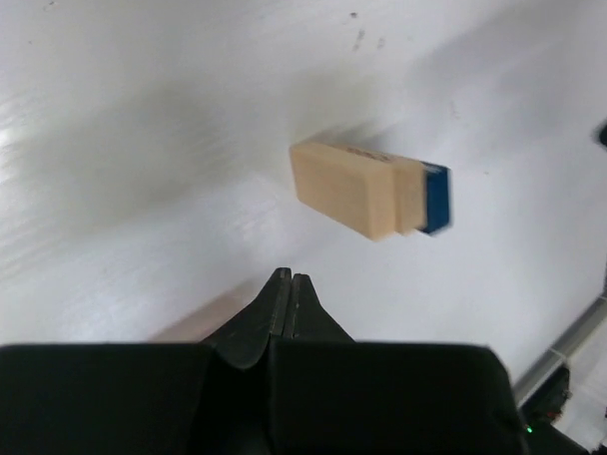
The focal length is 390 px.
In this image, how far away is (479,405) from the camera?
0.03m

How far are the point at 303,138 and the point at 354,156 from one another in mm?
36

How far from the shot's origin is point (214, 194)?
18.0 cm

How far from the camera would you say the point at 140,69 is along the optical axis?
15.0 centimetres

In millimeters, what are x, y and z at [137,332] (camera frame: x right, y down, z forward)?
(-77, 49, 180)

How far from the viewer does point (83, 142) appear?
0.482ft

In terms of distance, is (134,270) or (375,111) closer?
(134,270)

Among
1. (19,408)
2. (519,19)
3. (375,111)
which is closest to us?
(19,408)

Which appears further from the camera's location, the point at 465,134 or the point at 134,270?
the point at 465,134

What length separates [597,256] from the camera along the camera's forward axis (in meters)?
0.45

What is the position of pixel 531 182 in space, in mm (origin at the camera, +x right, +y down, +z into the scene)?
(188, -37, 320)

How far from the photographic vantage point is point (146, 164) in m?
0.16

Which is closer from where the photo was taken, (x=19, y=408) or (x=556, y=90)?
(x=19, y=408)

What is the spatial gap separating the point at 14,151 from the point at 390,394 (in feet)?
0.51

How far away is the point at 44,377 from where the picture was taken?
3.3 centimetres

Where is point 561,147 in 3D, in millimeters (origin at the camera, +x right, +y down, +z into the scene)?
(219, -68, 329)

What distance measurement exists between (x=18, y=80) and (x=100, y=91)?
2.4cm

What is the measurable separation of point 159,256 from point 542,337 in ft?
1.44

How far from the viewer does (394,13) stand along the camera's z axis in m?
0.20

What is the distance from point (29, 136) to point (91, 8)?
49 mm

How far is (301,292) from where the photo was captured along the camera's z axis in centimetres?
11.7

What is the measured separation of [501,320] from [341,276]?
0.22 meters

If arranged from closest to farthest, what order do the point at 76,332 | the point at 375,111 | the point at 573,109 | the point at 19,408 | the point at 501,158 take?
the point at 19,408
the point at 76,332
the point at 375,111
the point at 501,158
the point at 573,109
